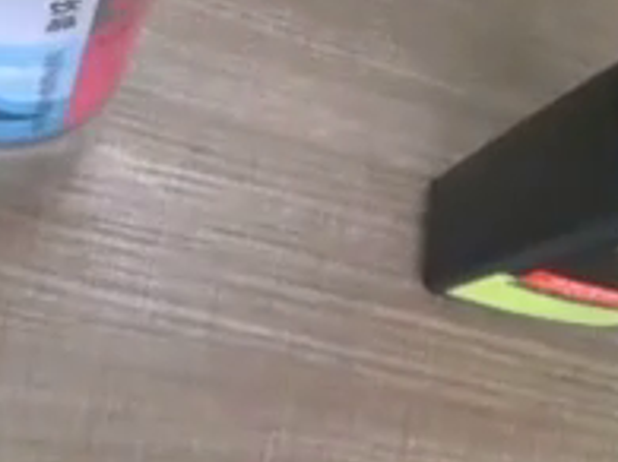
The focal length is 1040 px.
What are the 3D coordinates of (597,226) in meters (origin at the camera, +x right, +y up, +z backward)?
(0.058, 0.001, -0.214)

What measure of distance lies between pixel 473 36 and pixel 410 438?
12.1 centimetres

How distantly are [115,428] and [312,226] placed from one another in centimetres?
7.6

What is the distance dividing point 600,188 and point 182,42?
12.5 centimetres

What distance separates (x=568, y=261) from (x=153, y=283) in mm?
105

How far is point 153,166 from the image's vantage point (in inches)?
10.78

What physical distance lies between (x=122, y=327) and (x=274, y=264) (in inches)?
1.76

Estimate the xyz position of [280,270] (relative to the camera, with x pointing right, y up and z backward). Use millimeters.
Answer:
(-9, -11, -279)

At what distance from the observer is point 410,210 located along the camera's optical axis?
0.964 feet

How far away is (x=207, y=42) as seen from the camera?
0.285 meters

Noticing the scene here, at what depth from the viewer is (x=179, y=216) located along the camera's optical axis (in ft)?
0.900

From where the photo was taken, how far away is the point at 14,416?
0.251 m

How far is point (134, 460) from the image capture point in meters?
0.257

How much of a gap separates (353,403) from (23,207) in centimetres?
10.1

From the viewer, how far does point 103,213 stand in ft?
0.880

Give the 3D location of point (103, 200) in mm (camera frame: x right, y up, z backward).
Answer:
(-55, 8, -269)

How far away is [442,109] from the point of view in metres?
0.303

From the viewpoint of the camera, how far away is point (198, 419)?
0.865ft
